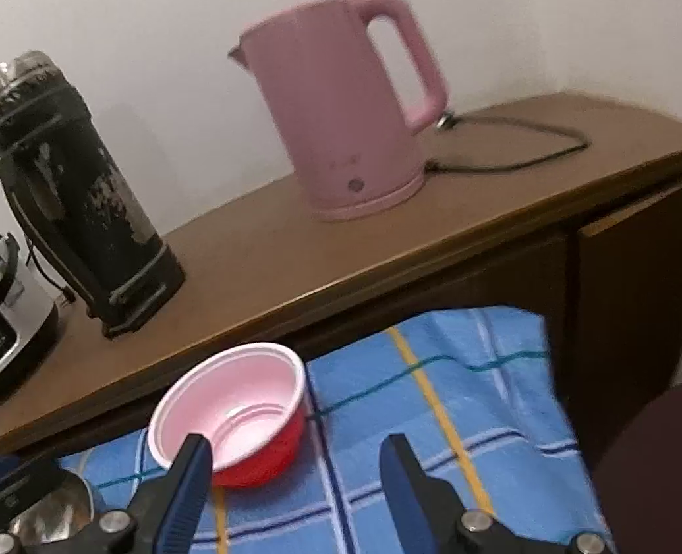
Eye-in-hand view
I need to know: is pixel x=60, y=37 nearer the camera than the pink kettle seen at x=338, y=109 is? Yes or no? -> No
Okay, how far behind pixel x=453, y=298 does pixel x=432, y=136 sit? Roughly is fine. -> 22cm
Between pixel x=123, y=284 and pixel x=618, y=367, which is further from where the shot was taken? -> Pixel x=618, y=367
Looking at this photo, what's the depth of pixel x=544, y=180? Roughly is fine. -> 37cm
